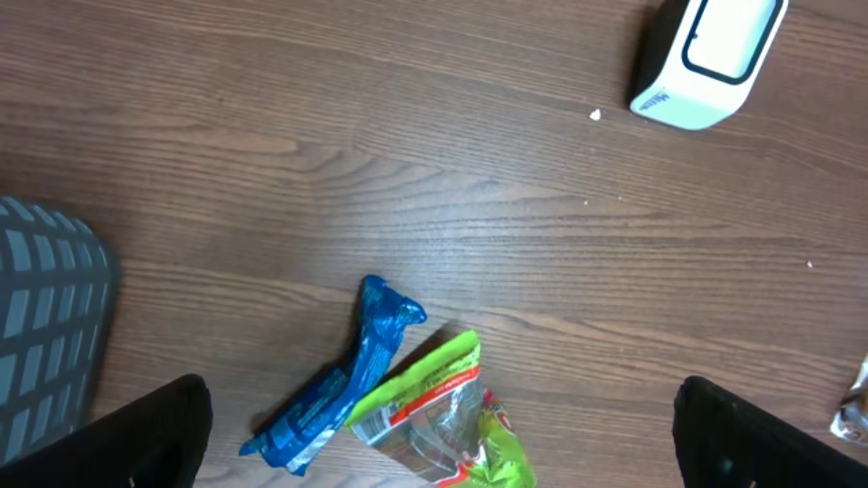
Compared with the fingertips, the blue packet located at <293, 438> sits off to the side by 0.11 metres to the left.
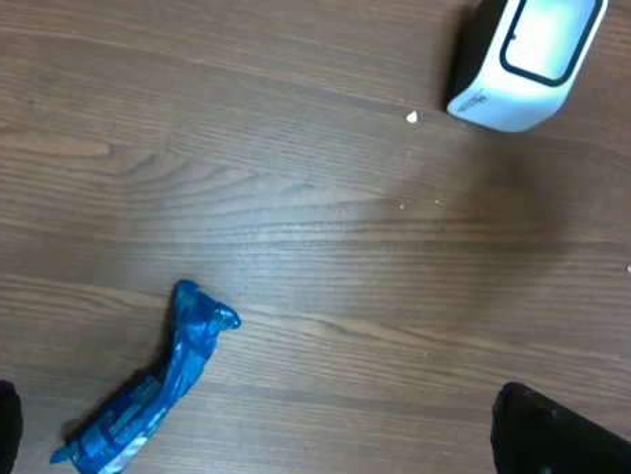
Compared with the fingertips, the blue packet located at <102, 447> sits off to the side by 0.11 metres to the left.
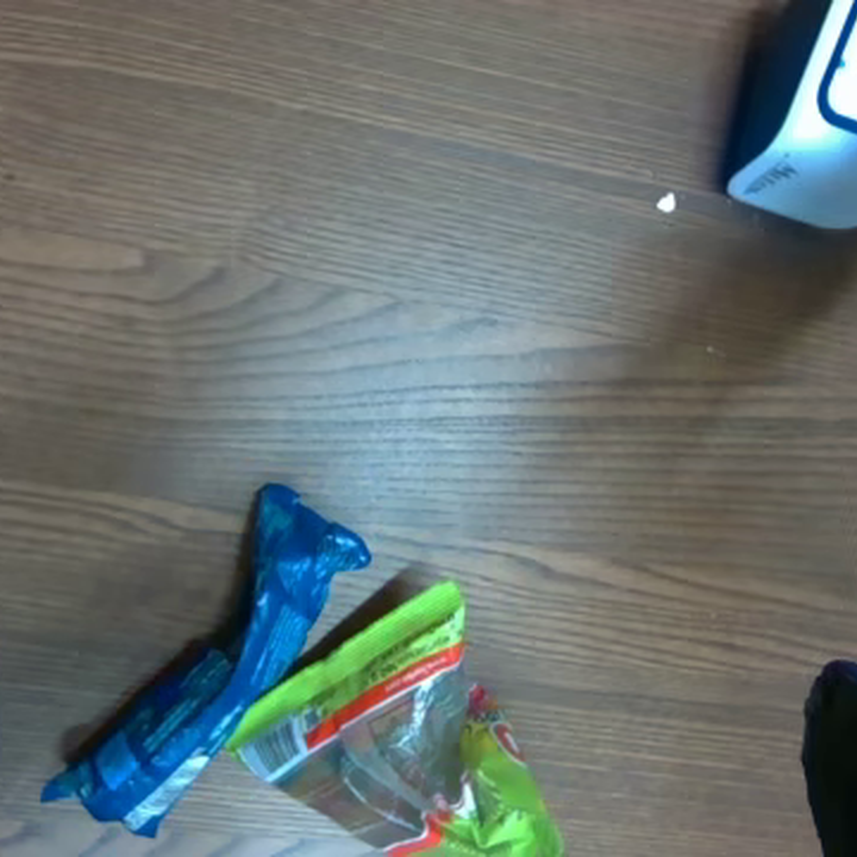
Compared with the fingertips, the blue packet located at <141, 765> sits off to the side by 0.11 metres to the left.
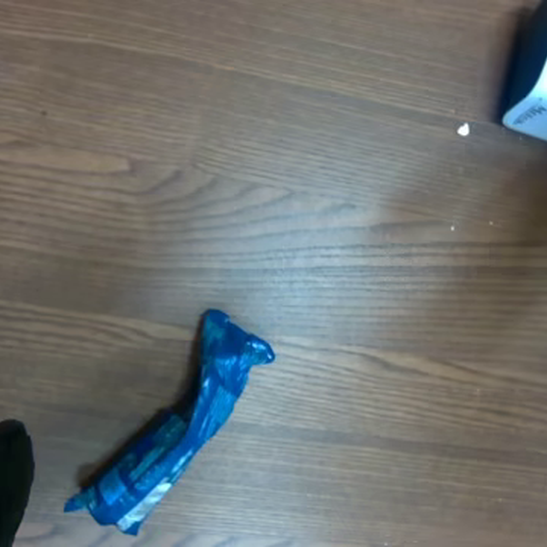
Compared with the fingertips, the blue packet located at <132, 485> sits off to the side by 0.11 metres to the left.
